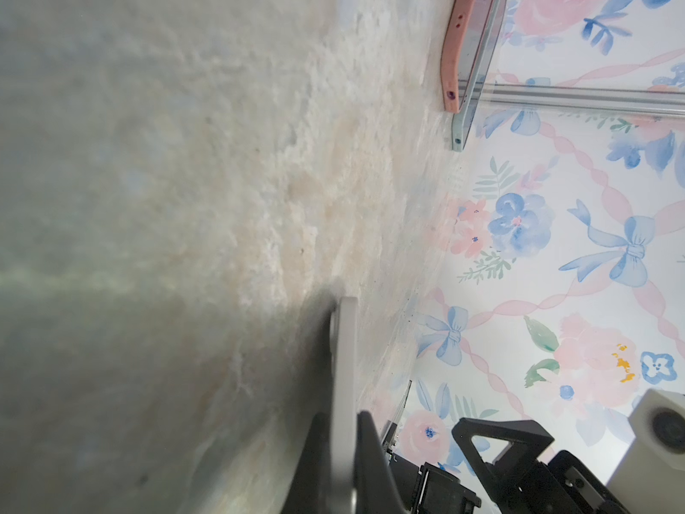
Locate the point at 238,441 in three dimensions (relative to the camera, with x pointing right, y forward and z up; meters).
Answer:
(-0.031, 0.083, -0.051)

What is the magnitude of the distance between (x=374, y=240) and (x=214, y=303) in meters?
0.10

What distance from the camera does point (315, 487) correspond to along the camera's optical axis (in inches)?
2.47

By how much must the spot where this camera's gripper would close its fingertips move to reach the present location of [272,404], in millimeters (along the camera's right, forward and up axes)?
(-22, 4, 6)

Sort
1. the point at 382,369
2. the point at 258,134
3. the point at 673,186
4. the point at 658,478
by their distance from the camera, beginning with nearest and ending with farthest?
the point at 258,134, the point at 658,478, the point at 382,369, the point at 673,186

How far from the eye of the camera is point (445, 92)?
20.4 cm

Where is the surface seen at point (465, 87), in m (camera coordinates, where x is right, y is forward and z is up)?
(0.095, 0.227, 0.122)

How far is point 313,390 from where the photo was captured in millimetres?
128

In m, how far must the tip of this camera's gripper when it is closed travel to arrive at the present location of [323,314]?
0.04

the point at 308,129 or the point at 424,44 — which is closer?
the point at 308,129

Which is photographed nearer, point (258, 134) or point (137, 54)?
point (137, 54)

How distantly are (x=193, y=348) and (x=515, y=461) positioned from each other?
262 mm

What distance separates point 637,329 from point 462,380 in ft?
1.22

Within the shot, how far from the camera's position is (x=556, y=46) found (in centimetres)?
57.6

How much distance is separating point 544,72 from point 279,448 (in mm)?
838

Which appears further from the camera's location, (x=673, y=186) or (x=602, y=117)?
(x=602, y=117)

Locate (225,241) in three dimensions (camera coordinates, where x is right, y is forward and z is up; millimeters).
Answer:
(-25, 60, 3)

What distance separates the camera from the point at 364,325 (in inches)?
7.01

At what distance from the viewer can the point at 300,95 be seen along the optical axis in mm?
70

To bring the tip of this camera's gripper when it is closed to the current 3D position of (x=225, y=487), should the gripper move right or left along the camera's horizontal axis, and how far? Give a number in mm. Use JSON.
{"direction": "left", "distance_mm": 32}

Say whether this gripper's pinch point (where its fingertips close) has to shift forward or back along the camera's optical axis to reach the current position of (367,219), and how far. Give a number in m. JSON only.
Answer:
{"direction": "forward", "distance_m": 0.042}

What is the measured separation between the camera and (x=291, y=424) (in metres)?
0.12

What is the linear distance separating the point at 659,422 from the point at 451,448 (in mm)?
674

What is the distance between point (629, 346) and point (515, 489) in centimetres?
61.9

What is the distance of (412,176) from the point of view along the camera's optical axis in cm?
19.3

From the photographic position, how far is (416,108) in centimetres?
16.0

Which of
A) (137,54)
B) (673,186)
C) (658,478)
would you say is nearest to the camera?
(137,54)
